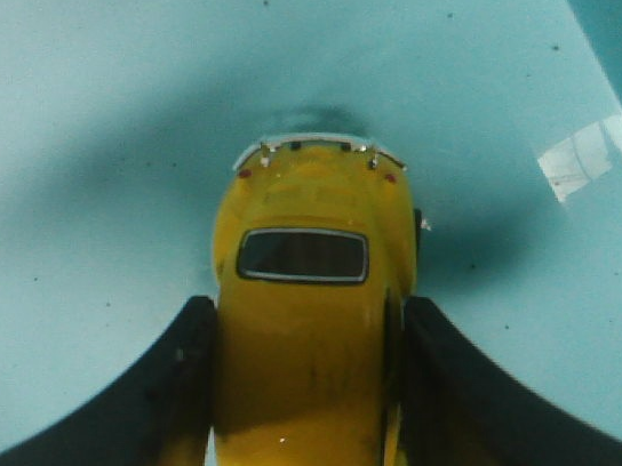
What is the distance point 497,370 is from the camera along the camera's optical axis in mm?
89

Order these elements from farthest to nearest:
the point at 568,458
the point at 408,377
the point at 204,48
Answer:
the point at 204,48
the point at 408,377
the point at 568,458

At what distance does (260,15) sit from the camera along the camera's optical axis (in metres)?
0.137

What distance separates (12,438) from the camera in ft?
0.519

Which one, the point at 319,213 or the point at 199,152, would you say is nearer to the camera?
the point at 319,213

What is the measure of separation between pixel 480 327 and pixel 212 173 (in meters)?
0.083

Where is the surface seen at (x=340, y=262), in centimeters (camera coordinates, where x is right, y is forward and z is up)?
(0.6, 10.9, -0.6)

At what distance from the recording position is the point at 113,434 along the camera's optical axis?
0.071 meters

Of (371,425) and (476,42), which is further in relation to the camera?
(476,42)

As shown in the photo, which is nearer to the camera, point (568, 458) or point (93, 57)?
point (568, 458)

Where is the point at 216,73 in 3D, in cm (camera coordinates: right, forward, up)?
(-2.4, 14.0, 4.0)

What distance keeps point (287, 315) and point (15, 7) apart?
10.3cm

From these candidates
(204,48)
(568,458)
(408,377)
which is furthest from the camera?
(204,48)

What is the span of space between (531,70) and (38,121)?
0.409ft

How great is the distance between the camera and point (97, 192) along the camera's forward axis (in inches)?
5.72

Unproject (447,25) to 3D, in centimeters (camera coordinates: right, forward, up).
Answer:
(3.4, 13.8, 5.1)

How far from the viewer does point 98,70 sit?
0.139 m

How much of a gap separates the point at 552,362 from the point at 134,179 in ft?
0.403

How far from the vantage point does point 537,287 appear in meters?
0.154

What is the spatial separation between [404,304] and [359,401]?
0.149ft

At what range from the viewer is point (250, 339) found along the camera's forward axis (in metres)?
0.104

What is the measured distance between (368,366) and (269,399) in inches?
0.68

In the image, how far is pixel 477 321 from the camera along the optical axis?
15.5 centimetres
